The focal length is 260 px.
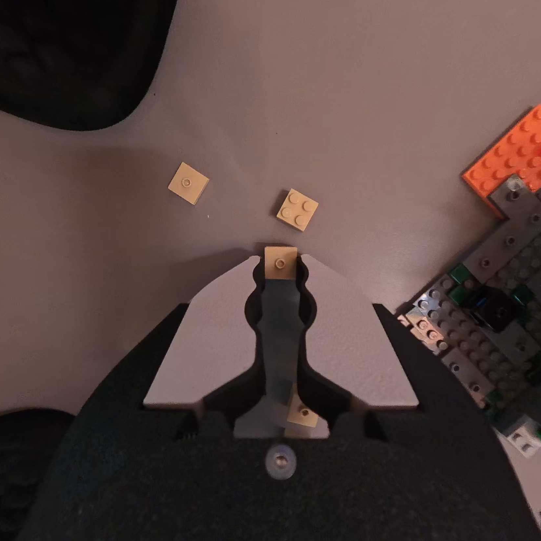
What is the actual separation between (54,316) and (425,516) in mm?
192

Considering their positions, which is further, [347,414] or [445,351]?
[445,351]

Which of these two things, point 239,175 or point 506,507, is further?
point 239,175

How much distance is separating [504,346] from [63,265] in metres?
0.249

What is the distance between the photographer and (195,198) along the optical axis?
144 millimetres

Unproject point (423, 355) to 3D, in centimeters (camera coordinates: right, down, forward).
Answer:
(4.4, 2.4, 7.3)

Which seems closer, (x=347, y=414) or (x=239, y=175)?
(x=347, y=414)

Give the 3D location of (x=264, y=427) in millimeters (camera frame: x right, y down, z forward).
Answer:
(-3, 95, 157)

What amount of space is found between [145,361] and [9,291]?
0.473 feet

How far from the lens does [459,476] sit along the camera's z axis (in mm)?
48

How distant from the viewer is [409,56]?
5.24 inches

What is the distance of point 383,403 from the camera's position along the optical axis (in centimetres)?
6.1

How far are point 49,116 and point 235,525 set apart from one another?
18.6 centimetres

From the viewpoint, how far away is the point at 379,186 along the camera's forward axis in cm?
14.0

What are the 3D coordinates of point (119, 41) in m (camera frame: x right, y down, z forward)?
(-0.069, -0.106, 0.127)

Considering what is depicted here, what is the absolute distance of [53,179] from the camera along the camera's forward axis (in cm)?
15.1

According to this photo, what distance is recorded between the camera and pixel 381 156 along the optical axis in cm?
13.9

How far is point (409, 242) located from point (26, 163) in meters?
0.214

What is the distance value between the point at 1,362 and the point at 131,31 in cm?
19.5

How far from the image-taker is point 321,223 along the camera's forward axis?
0.144 meters

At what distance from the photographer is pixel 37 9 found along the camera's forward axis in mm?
125
